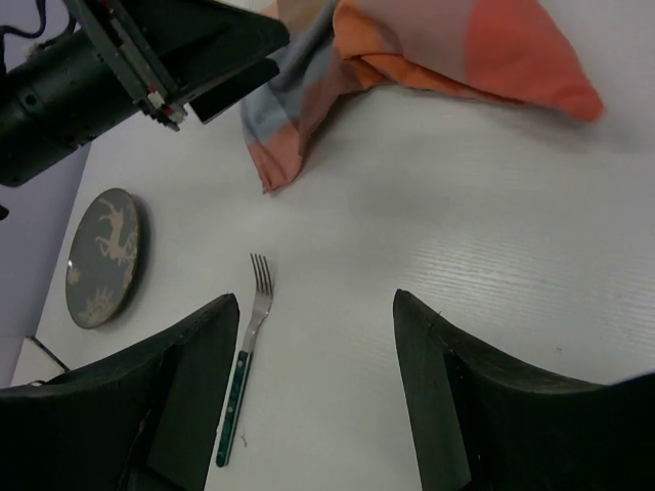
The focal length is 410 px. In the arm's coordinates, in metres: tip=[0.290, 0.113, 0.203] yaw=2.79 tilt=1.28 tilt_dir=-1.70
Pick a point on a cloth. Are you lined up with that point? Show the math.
Cloth: at (496, 51)
Going straight down, the gripper lands at: (470, 341)
Error right in the picture ≈ 0.059 m
Error up in the picture ≈ 0.180 m
Picture right, in the arm's axes = (cos(yaw), sin(yaw)) = (cos(2.79), sin(2.79)) = (-0.939, 0.344)
Picture up, in the arm's axes = (-sin(yaw), cos(yaw)) = (-0.344, -0.939)
Move = error right * picture right + error up * picture up = 0.059 * (-0.939, 0.344) + 0.180 * (-0.344, -0.939) = (-0.117, -0.149) m
Target = tip + move = (0.290, 0.113) + (-0.117, -0.149) = (0.173, -0.036) m
Distance to move = sqrt((-0.117)^2 + (-0.149)^2) = 0.189 m
Lined up (within 0.02 m)? 0.189 >= 0.02, so no
